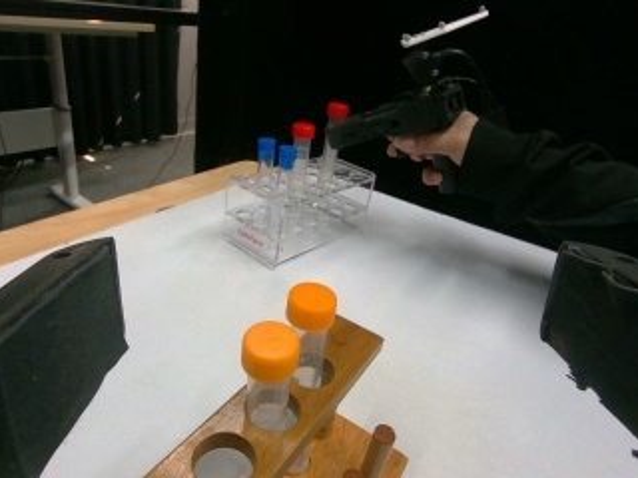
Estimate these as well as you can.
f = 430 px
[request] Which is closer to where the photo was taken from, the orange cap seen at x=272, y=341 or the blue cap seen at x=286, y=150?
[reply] Pretty sure it's the orange cap.
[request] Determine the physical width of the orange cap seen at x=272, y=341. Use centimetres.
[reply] Something like 2.0 cm.
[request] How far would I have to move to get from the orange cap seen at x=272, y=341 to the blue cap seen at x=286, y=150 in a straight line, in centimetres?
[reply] Just about 26.6 cm.
